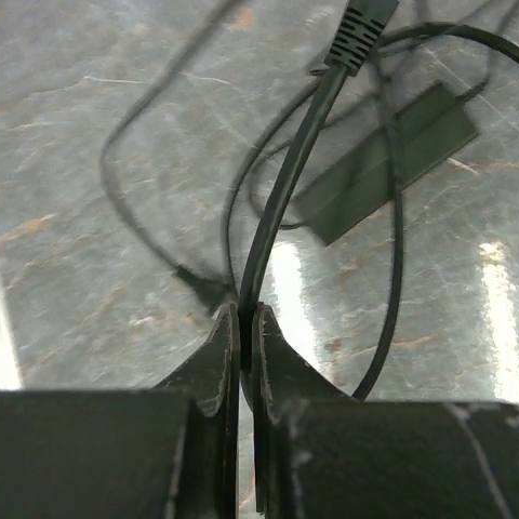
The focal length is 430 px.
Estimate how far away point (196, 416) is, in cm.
4.1
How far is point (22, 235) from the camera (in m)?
0.367
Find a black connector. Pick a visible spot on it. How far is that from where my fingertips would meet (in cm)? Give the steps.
Where the fingertips would meet: at (249, 314), depth ≈ 14.9 cm
Black connector: at (367, 16), depth ≈ 11.7 cm
Forward = object depth - fingertip depth = 11.7 - 14.9 = -3.2 cm
Right of the fingertips ≈ 3.3 cm
Down from the fingertips ≈ -8.7 cm
Distance = √(forward² + right² + down²) = √((-3.2)² + 3.3² + (-8.7)²) = 9.8 cm
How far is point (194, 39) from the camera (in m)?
0.320
